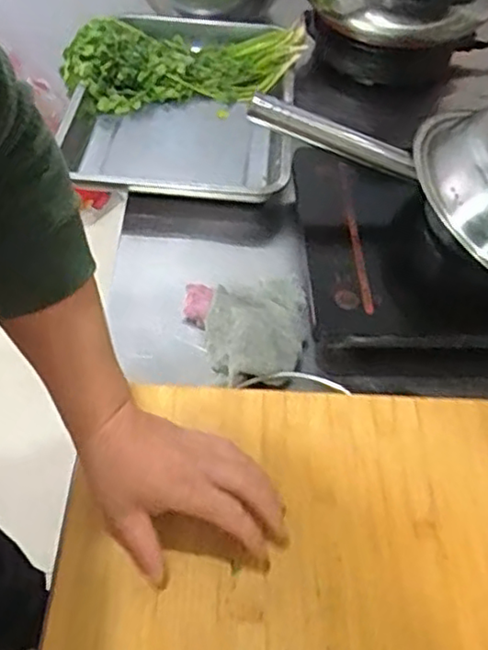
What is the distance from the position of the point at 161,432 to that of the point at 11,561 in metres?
0.70

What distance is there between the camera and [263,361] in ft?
1.98

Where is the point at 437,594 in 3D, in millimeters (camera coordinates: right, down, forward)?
(144, 200, 504)

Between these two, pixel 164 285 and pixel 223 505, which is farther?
pixel 164 285

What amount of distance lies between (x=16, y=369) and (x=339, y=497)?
2.890ft

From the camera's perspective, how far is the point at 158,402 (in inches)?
23.23

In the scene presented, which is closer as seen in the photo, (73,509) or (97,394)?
(97,394)

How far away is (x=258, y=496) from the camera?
1.640 ft

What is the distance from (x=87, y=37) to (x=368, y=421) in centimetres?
63.7

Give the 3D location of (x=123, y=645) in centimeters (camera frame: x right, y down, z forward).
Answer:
(-8.5, 22.6, 47.3)

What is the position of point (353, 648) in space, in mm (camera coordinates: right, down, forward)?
(77, 228, 479)

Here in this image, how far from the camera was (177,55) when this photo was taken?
0.90 meters

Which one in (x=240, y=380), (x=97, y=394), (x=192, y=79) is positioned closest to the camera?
(x=97, y=394)

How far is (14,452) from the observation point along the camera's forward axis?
1.25 meters

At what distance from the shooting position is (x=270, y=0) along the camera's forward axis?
942mm

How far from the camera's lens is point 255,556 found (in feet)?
1.64

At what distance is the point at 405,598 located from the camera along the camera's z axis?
50.0 cm

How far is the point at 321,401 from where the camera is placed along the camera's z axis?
0.59 m

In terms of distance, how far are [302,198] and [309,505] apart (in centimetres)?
36.3

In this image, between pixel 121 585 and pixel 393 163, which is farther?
pixel 393 163

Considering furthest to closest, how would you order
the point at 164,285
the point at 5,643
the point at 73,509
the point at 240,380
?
1. the point at 5,643
2. the point at 164,285
3. the point at 240,380
4. the point at 73,509

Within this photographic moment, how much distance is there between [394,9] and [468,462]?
56.1 cm

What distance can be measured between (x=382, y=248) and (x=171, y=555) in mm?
418
